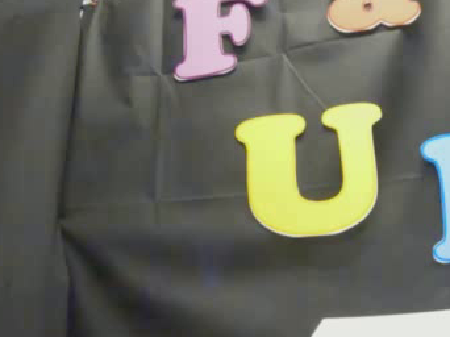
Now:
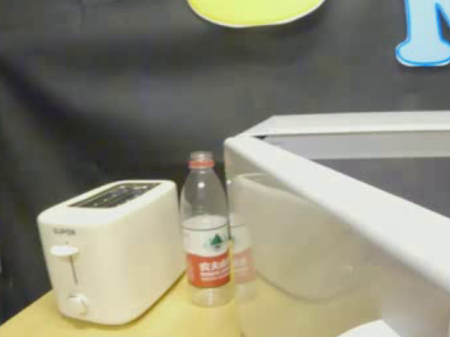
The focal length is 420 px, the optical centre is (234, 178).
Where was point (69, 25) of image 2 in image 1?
[145, 217]
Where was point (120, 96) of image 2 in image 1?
[191, 287]
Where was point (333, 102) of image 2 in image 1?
[377, 296]
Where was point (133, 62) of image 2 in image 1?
[203, 258]
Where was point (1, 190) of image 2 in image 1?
out of view
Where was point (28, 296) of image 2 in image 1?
out of view
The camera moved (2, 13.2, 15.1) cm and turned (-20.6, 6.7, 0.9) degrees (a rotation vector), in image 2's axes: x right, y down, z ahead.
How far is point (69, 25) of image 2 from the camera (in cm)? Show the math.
Same point in image 1: (145, 217)
Lens distortion: too large to triangulate
Estimated depth ≈ 81.5 cm
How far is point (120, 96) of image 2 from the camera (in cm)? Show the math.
Same point in image 1: (191, 287)
Lens distortion: too large to triangulate
Estimated depth ≈ 82.4 cm
